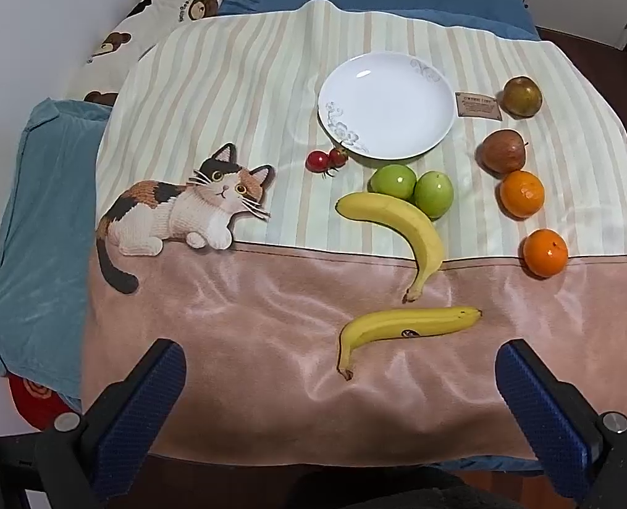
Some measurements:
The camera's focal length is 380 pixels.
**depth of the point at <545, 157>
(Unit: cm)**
Roughly 41.6 centimeters from the viewpoint.

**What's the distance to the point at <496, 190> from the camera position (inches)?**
It's about 16.5 inches away.

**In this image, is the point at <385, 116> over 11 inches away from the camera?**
Yes.

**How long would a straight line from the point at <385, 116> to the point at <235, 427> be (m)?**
Roughly 0.441 meters in a straight line.

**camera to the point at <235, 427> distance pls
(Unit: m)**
About 0.374 meters.

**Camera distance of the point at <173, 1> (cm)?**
It's about 79.2 centimeters away.

